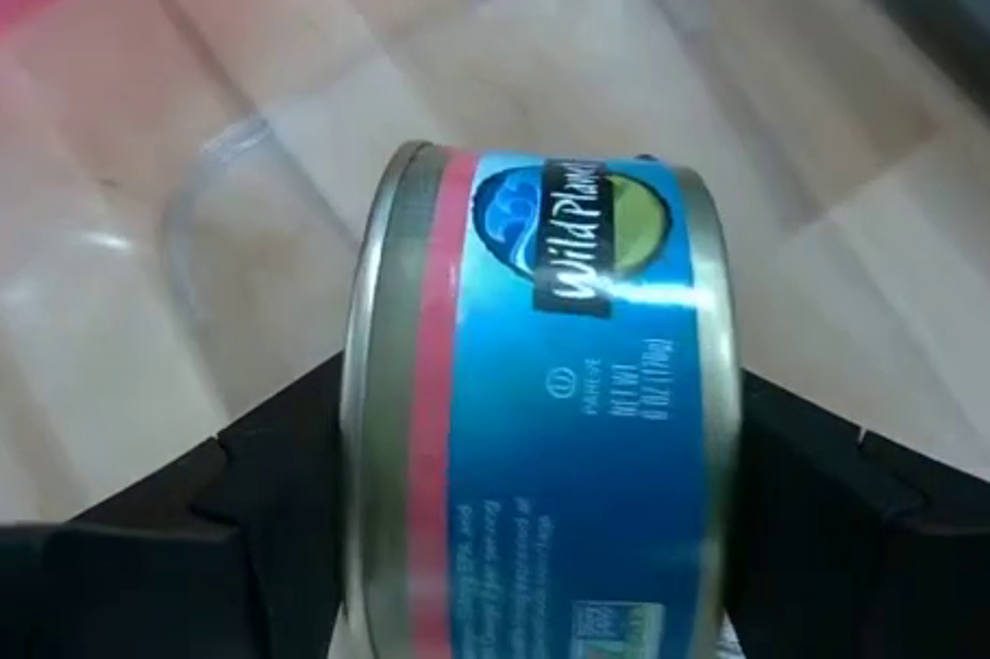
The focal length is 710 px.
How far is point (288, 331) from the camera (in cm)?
17.7
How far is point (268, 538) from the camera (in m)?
0.06
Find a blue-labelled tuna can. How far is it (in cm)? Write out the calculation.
Location: (547, 399)
Edges: (342, 400), (738, 400)
Apparent size = 738 - 342 = 396 px
Physical size ≈ 4.5 cm
Distance from the camera = focal length * physical size / apparent size = 710 * 4.5 / 396 = 8.1 cm
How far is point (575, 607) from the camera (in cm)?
7.9
